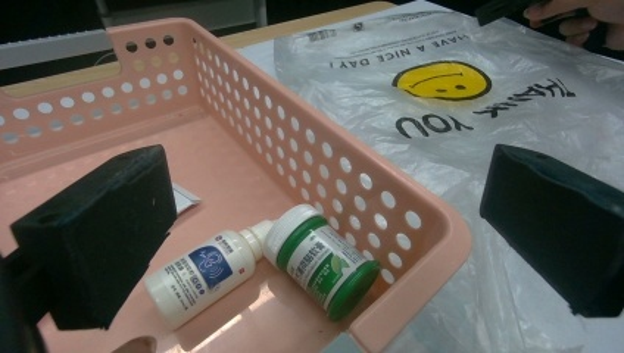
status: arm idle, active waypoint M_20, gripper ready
Input: Work out how far pixel (592, 327) is from the camera's viewpoint. Use cm.
Output: about 17.9 cm
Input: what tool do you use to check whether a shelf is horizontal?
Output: A spirit level
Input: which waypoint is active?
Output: M_20
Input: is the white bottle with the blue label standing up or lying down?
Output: It's lying on its side.
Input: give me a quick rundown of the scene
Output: A pink perforated plastic basket holds a white bottle with a blue label and a green and white container. Next to it is a clear plastic bag printed with a yellow smiley and THANK YOU. Dark gripper jaws show at both sides of the frame.
Input: Roughly how far is pixel (592, 327) from the green-capped bottle at (320, 261) in the actual scene in cm?
Output: about 16.0 cm
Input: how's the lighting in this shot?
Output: Fairly dim, a bit dull
